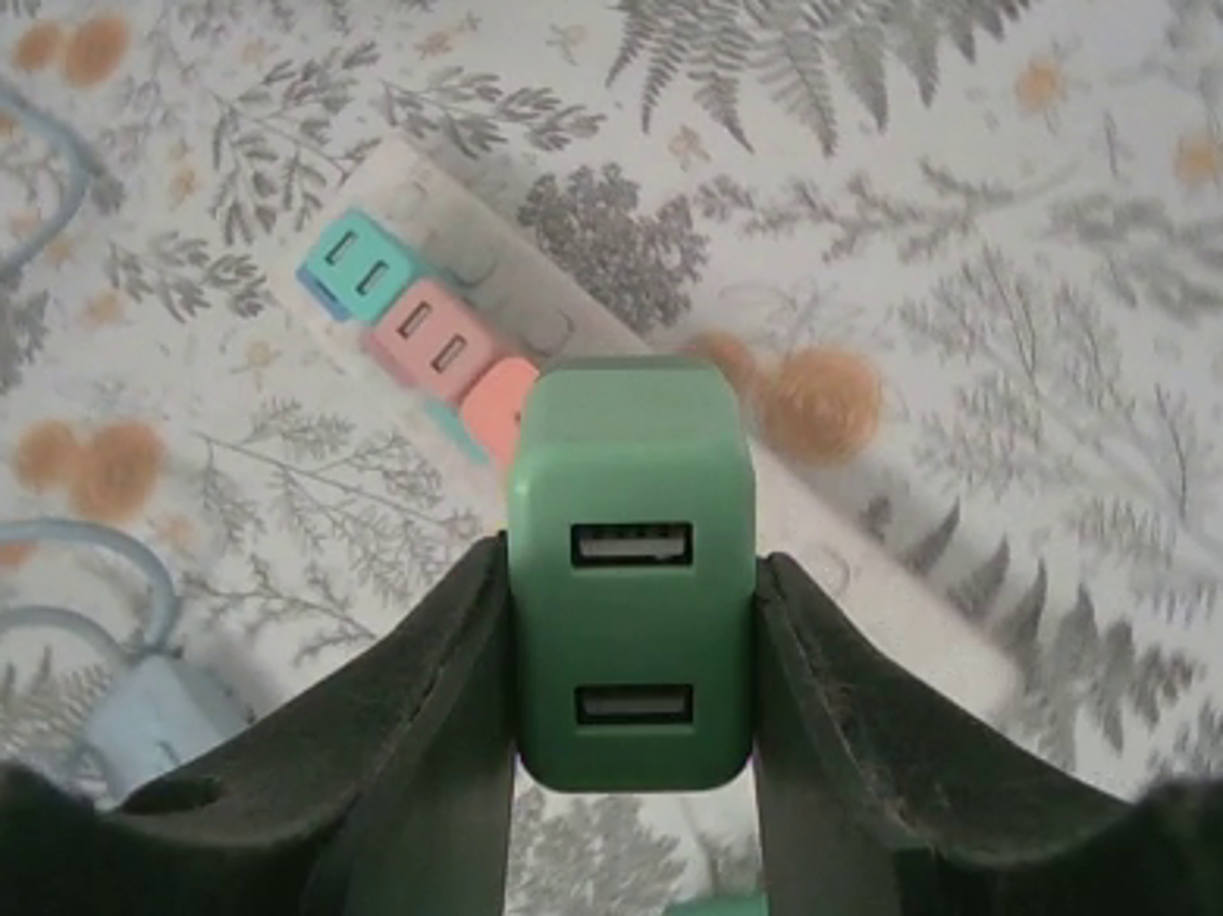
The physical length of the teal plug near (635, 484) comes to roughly 4.7 cm.
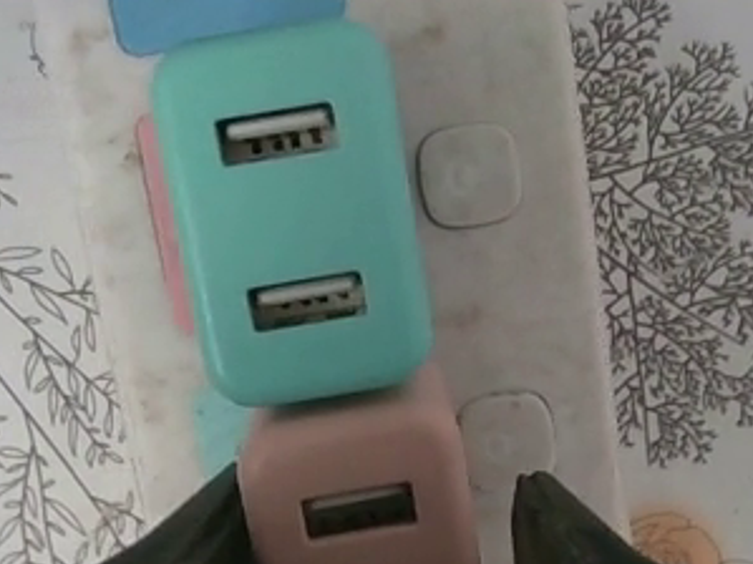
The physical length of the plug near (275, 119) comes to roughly 3.9 cm.
